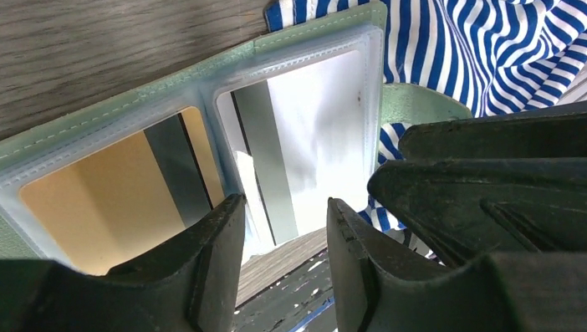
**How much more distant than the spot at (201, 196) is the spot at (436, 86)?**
Just about 5.6 cm.

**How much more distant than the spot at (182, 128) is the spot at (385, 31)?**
Just about 4.2 cm.

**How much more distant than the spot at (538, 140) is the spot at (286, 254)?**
Just about 8.0 cm.

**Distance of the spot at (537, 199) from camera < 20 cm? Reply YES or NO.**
YES.

